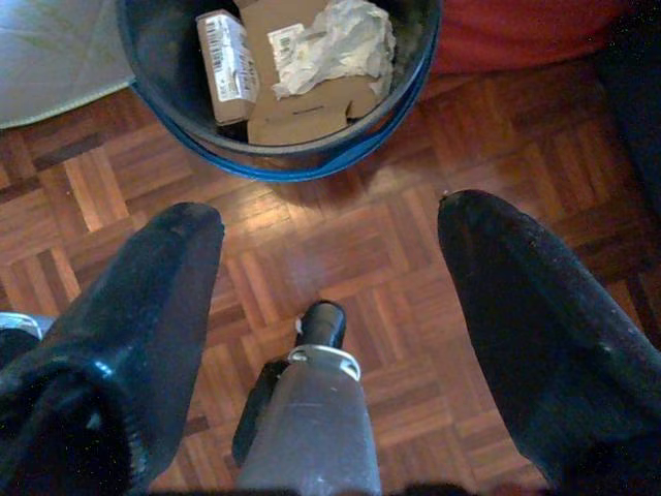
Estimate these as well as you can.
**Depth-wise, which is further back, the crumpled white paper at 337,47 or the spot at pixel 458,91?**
The spot at pixel 458,91, I'd say.

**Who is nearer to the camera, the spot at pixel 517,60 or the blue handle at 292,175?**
That's the blue handle at 292,175.

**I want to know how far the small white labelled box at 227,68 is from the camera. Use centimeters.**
Maybe 48.3 centimeters.

